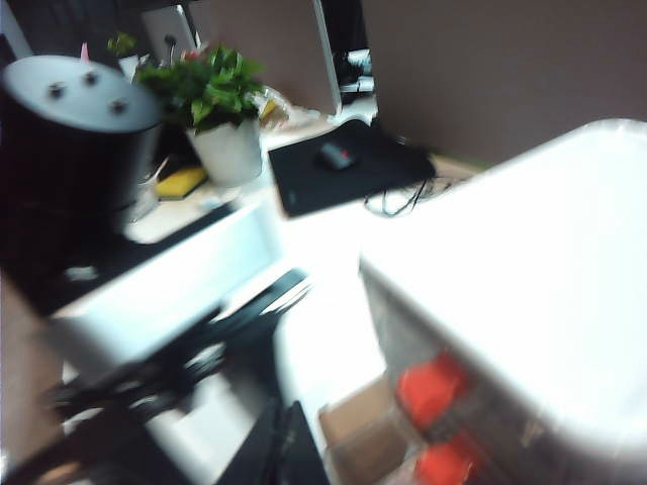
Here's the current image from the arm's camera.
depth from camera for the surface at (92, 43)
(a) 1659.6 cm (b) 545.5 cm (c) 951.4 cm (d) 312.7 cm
d
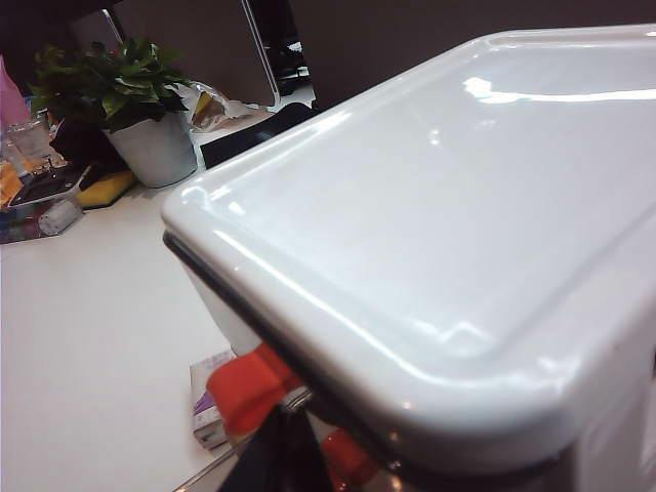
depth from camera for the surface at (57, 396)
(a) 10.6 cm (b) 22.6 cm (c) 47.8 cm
c
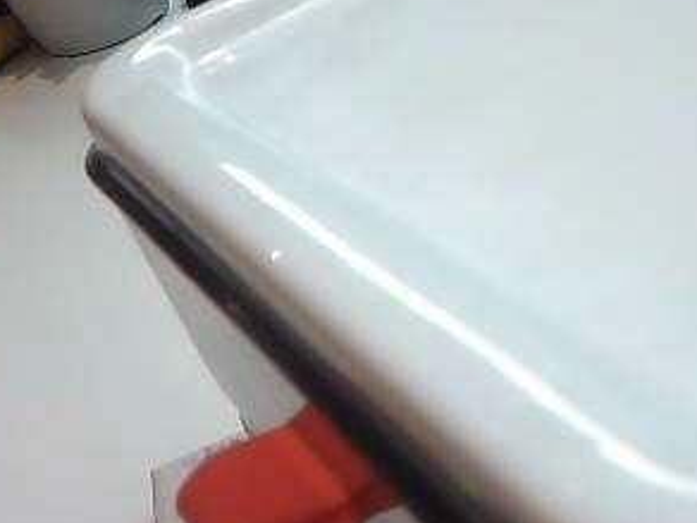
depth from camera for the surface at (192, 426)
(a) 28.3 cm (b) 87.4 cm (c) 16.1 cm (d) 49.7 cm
d
